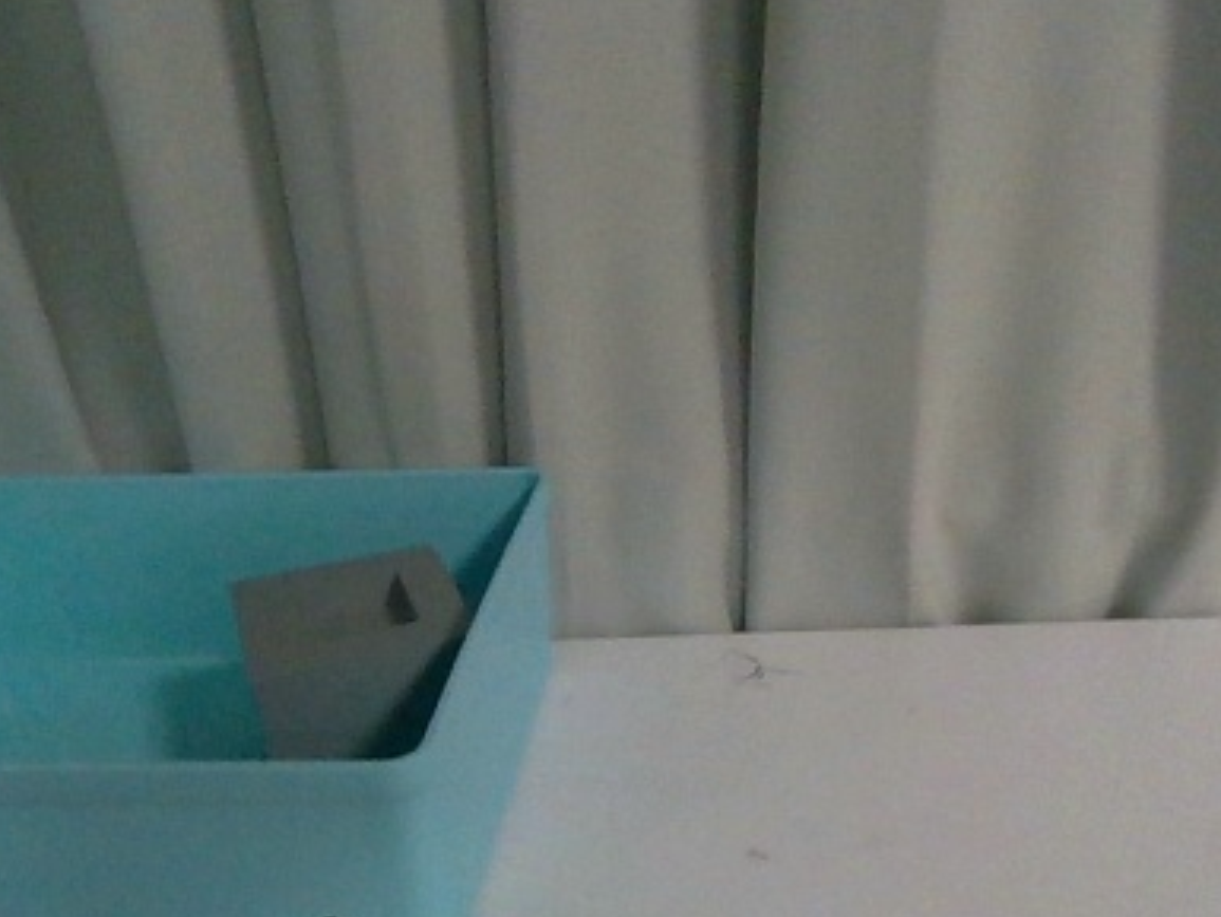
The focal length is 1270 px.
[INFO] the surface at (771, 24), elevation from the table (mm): 290
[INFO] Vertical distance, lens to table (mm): 339
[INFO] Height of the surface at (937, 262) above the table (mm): 196
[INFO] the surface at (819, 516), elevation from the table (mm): 69
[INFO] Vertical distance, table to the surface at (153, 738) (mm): 0
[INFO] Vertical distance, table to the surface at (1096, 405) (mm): 121
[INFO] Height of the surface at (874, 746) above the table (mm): 0
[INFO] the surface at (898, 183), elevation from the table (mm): 229
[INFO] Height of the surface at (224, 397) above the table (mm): 140
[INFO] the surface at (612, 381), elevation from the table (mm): 141
